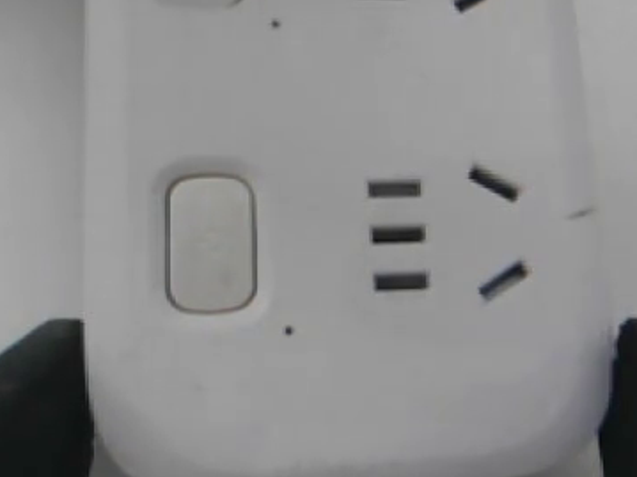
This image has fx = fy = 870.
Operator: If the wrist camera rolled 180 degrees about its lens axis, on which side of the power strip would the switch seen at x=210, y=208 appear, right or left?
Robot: right
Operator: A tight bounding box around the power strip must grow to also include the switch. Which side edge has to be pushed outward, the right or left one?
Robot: left
